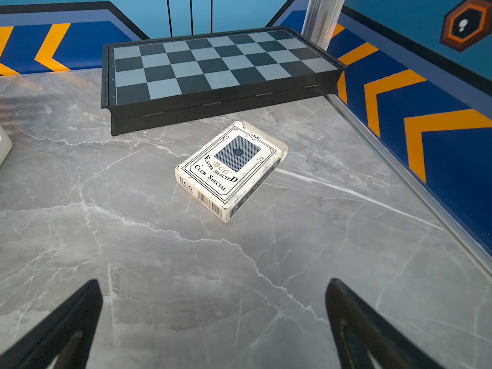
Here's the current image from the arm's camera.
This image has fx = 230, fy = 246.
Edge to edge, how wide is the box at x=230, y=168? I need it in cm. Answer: 6.6 cm
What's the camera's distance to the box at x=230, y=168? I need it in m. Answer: 0.214 m
